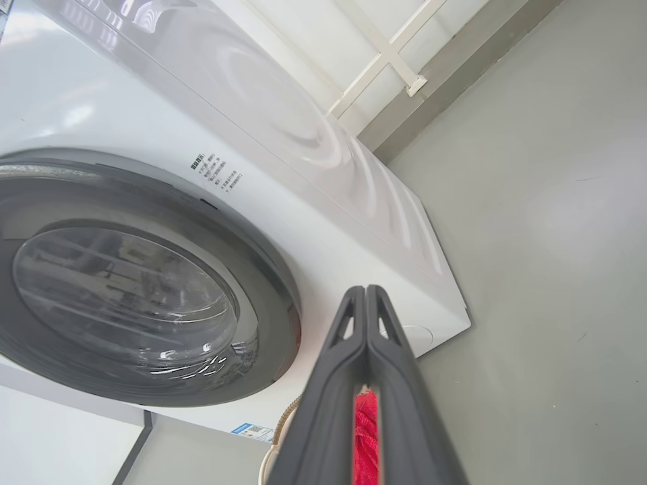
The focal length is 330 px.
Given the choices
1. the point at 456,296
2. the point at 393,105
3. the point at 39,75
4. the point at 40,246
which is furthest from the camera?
the point at 393,105

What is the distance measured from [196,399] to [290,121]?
514mm

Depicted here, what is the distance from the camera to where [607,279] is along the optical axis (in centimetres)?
42.2

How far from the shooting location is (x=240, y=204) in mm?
395

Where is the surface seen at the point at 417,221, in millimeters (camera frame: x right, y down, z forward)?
(205, -47, 716)

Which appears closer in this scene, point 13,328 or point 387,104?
point 13,328

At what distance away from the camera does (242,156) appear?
0.365 meters

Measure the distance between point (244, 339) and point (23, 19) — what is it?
0.419 m

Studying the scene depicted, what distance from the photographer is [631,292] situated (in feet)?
1.278

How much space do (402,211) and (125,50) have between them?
507mm

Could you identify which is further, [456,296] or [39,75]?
[456,296]

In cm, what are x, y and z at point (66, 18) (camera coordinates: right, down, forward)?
(-21.9, -19.1, 30.5)

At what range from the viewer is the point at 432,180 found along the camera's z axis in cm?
92.4

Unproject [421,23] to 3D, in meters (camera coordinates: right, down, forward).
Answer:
(0.316, -0.704, 1.083)

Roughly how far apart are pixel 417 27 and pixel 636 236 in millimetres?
967

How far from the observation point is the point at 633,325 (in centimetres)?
36.7

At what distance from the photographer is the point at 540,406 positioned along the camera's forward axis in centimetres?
40.0

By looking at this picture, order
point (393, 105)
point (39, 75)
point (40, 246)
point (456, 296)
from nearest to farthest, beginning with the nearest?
point (39, 75) → point (40, 246) → point (456, 296) → point (393, 105)

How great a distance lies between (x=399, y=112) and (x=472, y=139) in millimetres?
371

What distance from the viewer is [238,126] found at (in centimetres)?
39.7

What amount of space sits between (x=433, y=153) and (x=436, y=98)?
205mm

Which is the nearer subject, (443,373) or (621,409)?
(621,409)

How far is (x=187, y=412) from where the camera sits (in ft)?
2.241
